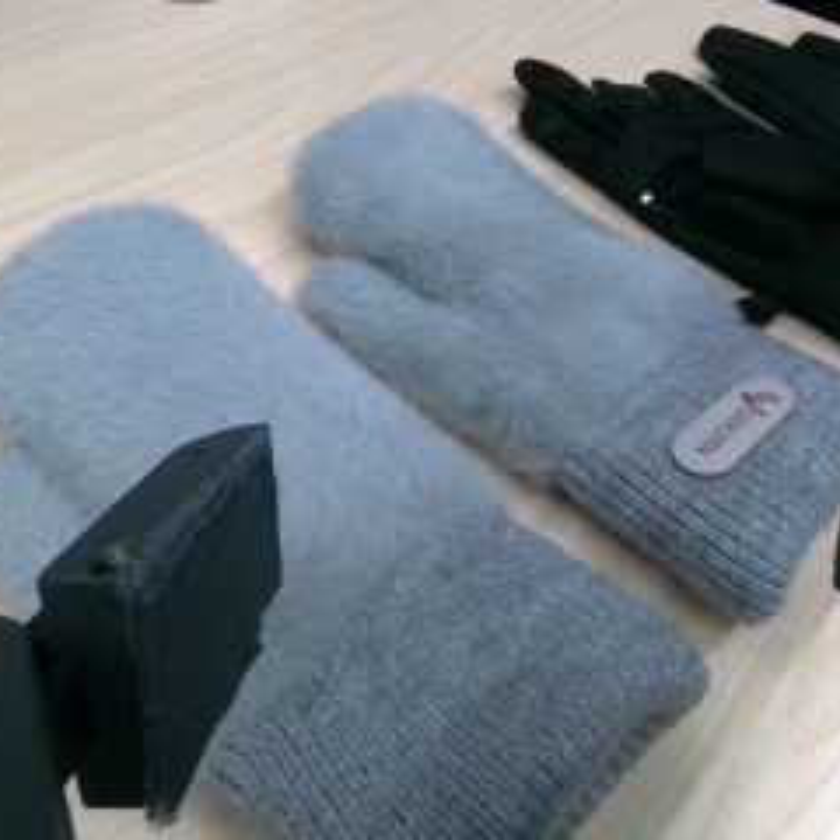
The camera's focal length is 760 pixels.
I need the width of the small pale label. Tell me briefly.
I'd estimate 0.6 inches.

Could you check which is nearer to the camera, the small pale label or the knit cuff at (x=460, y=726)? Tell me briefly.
Pretty sure it's the knit cuff.

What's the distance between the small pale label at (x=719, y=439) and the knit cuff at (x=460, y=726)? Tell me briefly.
It's about 3.7 inches.

